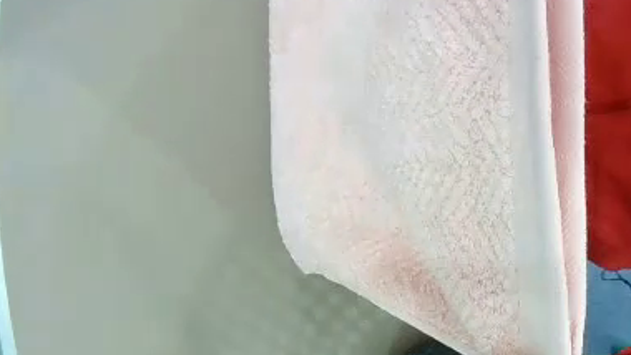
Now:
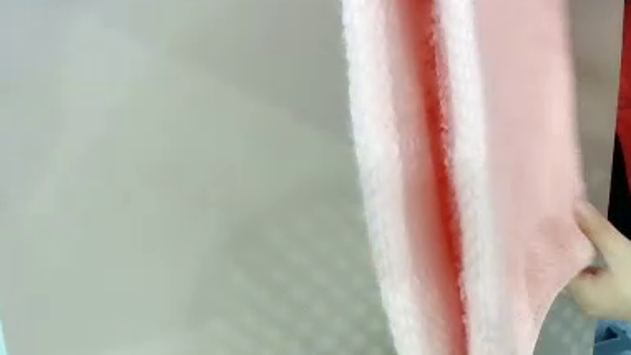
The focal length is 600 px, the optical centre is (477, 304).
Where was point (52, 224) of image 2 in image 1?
[63, 238]
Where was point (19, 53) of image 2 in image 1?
[29, 83]
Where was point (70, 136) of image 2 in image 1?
[80, 158]
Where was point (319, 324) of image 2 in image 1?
[304, 314]
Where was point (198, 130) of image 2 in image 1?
[195, 149]
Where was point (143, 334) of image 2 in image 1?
[149, 334]
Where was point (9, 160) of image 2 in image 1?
[21, 180]
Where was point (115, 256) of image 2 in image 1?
[123, 264]
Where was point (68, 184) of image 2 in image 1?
[79, 201]
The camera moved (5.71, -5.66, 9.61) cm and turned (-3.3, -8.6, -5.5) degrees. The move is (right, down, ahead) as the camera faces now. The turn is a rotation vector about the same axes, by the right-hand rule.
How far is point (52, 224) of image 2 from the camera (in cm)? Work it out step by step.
In image 1: (63, 238)
Lens distortion: too large to triangulate
Depth ≈ 42.1 cm
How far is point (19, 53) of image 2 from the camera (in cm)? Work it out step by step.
In image 1: (29, 83)
Lens distortion: too large to triangulate
Depth ≈ 36.6 cm
